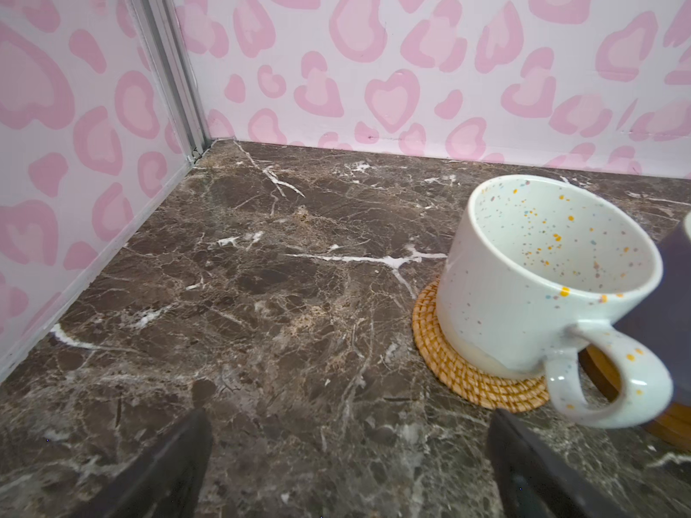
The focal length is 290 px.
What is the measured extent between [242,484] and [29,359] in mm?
176

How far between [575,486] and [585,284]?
5.97 inches

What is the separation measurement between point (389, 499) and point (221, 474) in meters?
0.093

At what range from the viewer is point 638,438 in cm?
17.8

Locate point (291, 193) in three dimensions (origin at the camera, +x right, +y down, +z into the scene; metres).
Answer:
(-0.064, -0.072, 0.341)

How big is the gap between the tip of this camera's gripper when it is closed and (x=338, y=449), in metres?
0.093

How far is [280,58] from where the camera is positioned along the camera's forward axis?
382 millimetres

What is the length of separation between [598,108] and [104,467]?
1.934ft

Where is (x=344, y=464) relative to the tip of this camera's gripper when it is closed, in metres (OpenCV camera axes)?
(0.000, 0.059, 0.072)

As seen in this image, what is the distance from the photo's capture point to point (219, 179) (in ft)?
1.165

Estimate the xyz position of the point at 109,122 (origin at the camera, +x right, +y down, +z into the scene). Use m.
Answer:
(-0.264, -0.143, 0.326)

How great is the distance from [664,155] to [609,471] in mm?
453

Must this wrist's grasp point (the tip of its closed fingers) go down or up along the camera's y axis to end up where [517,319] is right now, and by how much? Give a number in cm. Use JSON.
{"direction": "up", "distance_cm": 2.3}

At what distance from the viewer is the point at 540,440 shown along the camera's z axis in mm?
76

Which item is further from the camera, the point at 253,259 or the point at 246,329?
the point at 253,259

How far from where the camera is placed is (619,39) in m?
0.330

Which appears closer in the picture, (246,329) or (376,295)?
(246,329)

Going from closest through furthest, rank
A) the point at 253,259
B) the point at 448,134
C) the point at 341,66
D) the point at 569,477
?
the point at 569,477 → the point at 253,259 → the point at 341,66 → the point at 448,134

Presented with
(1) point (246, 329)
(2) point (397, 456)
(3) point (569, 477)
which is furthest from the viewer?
(1) point (246, 329)

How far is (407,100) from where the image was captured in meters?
0.396

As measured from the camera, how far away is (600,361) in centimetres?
19.8

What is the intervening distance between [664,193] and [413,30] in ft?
1.195

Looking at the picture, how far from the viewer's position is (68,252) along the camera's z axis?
29.6 centimetres

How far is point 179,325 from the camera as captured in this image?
222 millimetres

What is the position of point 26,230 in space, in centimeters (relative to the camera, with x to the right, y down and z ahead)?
(-28.3, -2.4, 25.8)

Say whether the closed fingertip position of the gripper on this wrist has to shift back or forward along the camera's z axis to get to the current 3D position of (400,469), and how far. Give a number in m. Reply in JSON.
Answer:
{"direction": "forward", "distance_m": 0.071}

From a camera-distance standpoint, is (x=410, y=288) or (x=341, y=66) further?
(x=341, y=66)
